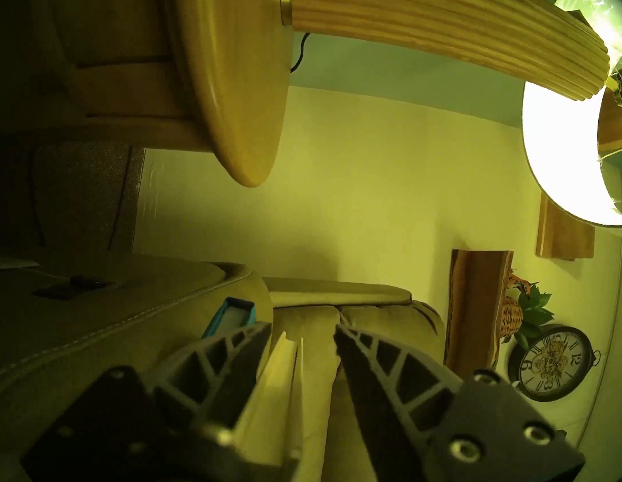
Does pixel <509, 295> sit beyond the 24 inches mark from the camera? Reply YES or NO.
YES.

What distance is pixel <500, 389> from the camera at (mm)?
65 millimeters.

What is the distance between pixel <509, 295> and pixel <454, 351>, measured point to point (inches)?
12.3 inches.

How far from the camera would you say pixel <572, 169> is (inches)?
18.0 inches.

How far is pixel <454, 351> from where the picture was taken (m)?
1.071 meters.

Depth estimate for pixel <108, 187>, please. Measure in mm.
889 millimeters.

